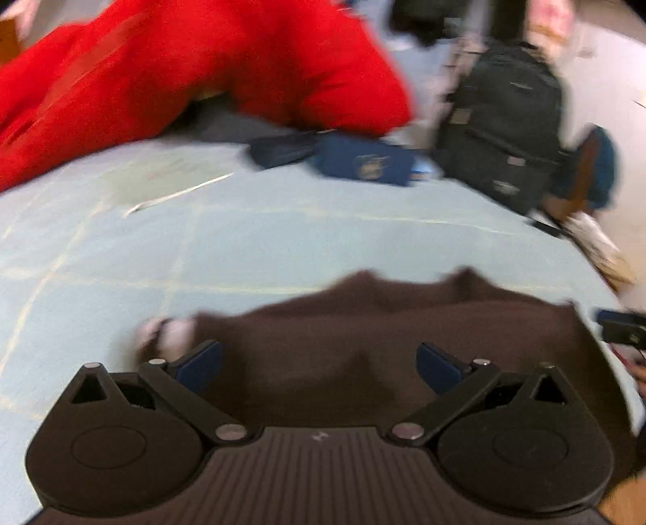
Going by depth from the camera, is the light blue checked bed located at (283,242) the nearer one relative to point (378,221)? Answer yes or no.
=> yes
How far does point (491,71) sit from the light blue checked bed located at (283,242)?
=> 638 millimetres
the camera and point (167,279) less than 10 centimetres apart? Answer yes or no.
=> no
